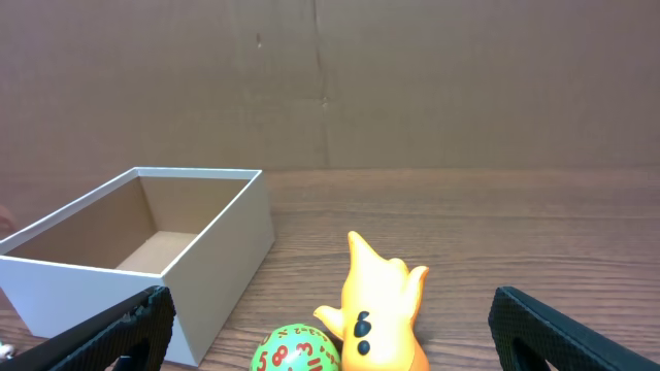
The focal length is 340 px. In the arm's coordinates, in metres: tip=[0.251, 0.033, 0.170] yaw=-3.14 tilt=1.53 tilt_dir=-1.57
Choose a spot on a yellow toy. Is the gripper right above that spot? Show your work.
Yellow toy: at (372, 323)
Going straight down, the gripper lands: below the image
Error right in the image ~ 0.023 m
Error up in the image ~ 0.098 m
Image right, in the arm's axes = (cos(yaw), sin(yaw)) = (cos(-3.14), sin(-3.14)) = (-1.000, -0.002)
Image up, in the arm's axes = (-sin(yaw), cos(yaw)) = (0.002, -1.000)
Move = error right * image right + error up * image up = 0.023 * (-1.000, -0.002) + 0.098 * (0.002, -1.000) = (-0.023, -0.098) m
Goal = tip + move = (0.251, 0.033) + (-0.023, -0.098) = (0.228, -0.065) m
Length of the move = sqrt((-0.023)**2 + (-0.098)**2) = 0.101 m
Lined up (within 0.02 m)? 0.101 >= 0.02, so no
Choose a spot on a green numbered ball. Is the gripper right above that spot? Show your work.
Green numbered ball: at (296, 349)
Going straight down, the gripper lands: below the image
Error right in the image ~ -0.030 m
Error up in the image ~ 0.077 m
Image right, in the arm's axes = (cos(yaw), sin(yaw)) = (cos(-3.14), sin(-3.14)) = (-1.000, -0.002)
Image up, in the arm's axes = (-sin(yaw), cos(yaw)) = (0.002, -1.000)
Move = error right * image right + error up * image up = -0.030 * (-1.000, -0.002) + 0.077 * (0.002, -1.000) = (0.030, -0.077) m
Goal = tip + move = (0.251, 0.033) + (0.030, -0.077) = (0.281, -0.044) m
Length of the move = sqrt(0.030**2 + (-0.077)**2) = 0.083 m
Lined up (within 0.02 m)? 0.083 >= 0.02, so no
